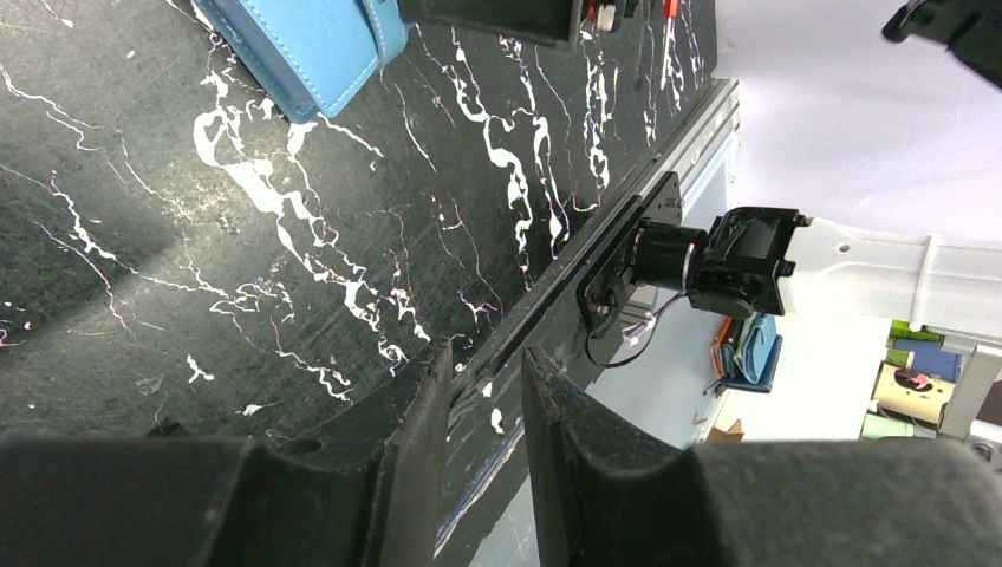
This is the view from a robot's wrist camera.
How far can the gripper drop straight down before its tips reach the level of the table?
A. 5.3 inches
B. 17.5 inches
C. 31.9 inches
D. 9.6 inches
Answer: A. 5.3 inches
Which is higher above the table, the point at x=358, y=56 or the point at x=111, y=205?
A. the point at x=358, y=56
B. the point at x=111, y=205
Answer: A. the point at x=358, y=56
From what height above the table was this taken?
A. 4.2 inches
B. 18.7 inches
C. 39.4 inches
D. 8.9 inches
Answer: D. 8.9 inches
